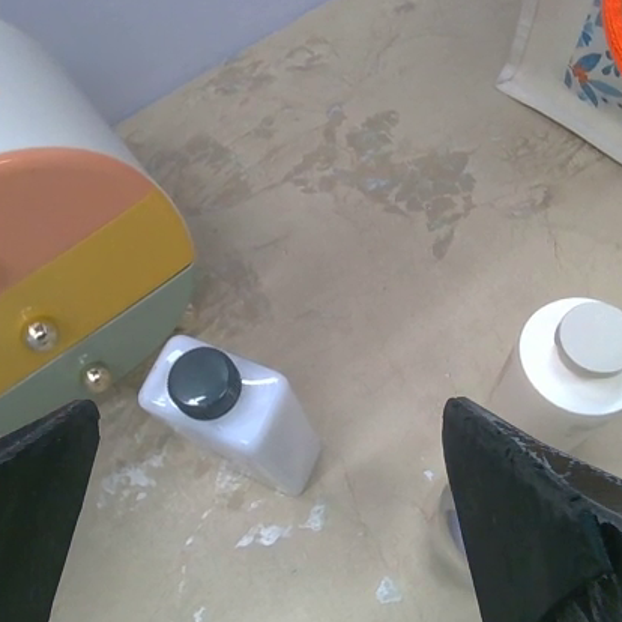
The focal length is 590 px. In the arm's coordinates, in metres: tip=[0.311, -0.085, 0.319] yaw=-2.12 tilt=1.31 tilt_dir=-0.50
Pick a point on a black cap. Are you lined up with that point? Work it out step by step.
Black cap: at (205, 382)
Where the gripper would land if it went straight down: (353, 546)
Gap right in the image: about -0.058 m
Gap up in the image: about 0.058 m
Image right, in the arm's axes = (cos(yaw), sin(yaw)) = (cos(-2.12), sin(-2.12)) = (-0.522, -0.853)
Image up, in the arm's axes = (-sin(yaw), cos(yaw)) = (0.853, -0.522)
Move = gap right * image right + gap up * image up = -0.058 * (-0.522, -0.853) + 0.058 * (0.853, -0.522) = (0.080, 0.019) m
Goal = tip + move = (0.311, -0.085) + (0.080, 0.019) = (0.391, -0.066) m
Length of the move = sqrt(0.080^2 + 0.019^2) = 0.082 m
Lined up (within 0.02 m)? 0.082 >= 0.02, so no
